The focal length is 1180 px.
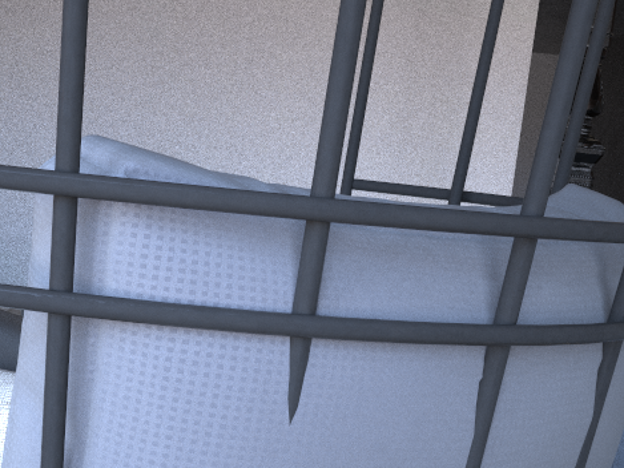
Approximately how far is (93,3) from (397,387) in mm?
6720

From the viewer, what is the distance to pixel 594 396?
0.73 metres

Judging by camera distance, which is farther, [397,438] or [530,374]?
[530,374]

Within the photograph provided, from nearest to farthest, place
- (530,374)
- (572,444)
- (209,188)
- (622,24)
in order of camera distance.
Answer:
(209,188) < (530,374) < (572,444) < (622,24)

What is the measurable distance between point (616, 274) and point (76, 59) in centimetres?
40

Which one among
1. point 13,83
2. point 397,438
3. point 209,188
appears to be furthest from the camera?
point 13,83

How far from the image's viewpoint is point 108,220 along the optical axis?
57 centimetres

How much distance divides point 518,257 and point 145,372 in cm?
20

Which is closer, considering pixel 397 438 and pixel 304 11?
pixel 397 438

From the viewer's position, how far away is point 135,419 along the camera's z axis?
58 cm

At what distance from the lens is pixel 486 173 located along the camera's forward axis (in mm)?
7192

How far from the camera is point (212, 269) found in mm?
571

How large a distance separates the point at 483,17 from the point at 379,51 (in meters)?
0.62

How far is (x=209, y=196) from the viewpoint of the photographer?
546mm

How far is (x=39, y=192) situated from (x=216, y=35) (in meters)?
6.65

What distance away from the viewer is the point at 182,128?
7106mm

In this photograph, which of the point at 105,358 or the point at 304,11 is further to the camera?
the point at 304,11

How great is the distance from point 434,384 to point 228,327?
123 millimetres

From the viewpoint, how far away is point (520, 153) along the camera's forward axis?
13.1 meters

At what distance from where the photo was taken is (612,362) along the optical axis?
0.72 metres

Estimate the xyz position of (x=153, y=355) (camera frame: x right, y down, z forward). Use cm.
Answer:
(-8, 6, 57)

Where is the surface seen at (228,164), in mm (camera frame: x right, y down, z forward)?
(-506, -418, 7130)

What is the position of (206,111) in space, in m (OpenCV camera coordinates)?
(-0.63, -0.73, 7.10)
